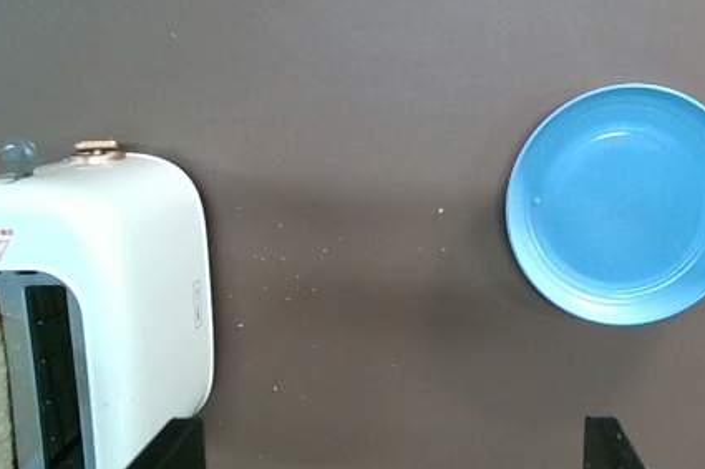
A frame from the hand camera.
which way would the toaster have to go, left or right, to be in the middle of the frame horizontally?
Right.

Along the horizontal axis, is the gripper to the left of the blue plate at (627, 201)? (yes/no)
Yes.

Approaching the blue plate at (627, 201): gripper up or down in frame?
Up.

